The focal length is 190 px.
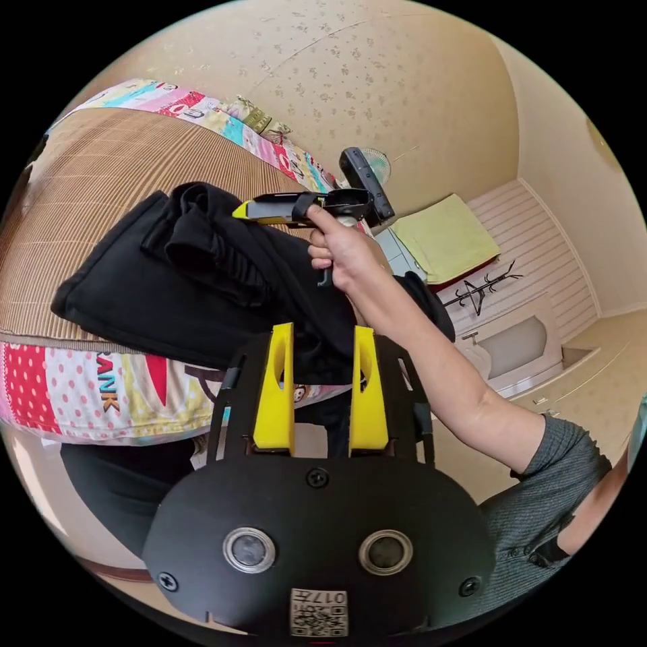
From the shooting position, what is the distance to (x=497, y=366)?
4.605ft

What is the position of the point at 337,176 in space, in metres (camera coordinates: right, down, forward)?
(0.073, -1.191, 1.185)

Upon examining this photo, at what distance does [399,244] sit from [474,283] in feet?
2.85

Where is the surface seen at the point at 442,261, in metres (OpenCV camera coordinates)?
(1.090, -0.653, 1.550)

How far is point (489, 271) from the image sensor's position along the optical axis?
4.694 feet

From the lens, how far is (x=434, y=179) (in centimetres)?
128.1

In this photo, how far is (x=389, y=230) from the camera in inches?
70.43

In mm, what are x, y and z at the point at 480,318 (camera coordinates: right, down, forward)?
(1511, -120, 1520)

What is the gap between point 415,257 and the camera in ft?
5.41

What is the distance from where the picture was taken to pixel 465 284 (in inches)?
62.31

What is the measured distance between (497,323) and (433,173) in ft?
5.06

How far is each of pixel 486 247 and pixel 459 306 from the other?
665 millimetres

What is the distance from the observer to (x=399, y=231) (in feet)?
5.66

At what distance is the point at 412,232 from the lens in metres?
1.67

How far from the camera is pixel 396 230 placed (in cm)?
174.2
